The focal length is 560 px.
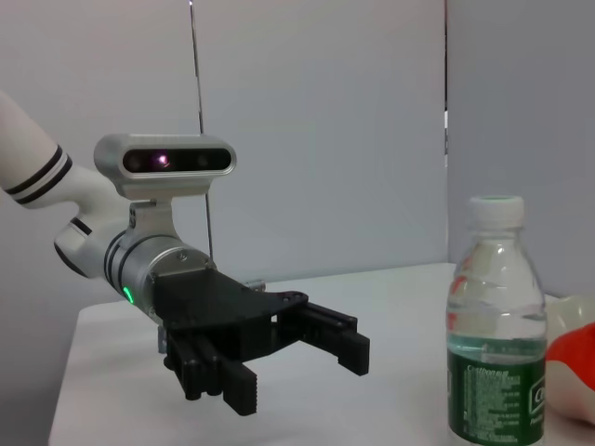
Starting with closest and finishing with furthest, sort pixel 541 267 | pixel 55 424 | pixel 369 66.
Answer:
pixel 55 424, pixel 541 267, pixel 369 66

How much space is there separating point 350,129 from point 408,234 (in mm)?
203

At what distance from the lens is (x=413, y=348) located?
58.3cm

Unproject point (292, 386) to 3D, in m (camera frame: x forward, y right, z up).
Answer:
(0.506, -0.010, -0.145)

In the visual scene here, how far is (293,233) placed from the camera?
2.902 ft

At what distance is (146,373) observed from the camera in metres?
0.547

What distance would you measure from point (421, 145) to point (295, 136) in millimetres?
216

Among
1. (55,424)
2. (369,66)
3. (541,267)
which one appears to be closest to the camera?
(55,424)

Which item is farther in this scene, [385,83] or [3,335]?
[385,83]

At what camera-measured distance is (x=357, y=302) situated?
75.3 cm

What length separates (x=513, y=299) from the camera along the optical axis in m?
0.334

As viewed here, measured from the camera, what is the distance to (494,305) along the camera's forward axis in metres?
0.336

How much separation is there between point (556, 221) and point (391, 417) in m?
0.420

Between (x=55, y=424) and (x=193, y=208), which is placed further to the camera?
(x=193, y=208)

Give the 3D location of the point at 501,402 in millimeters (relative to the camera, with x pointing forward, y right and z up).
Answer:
(336, 117, -106)

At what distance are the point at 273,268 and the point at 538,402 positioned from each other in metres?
0.575

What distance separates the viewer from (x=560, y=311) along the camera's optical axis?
52.6 cm

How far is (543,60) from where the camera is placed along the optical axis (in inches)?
28.60

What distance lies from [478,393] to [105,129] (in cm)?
62.9

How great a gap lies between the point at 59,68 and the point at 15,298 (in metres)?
0.319

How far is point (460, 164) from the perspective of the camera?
0.911 meters

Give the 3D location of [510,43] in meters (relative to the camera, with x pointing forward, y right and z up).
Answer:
(0.778, 0.283, 0.248)

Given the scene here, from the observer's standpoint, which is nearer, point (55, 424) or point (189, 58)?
point (55, 424)
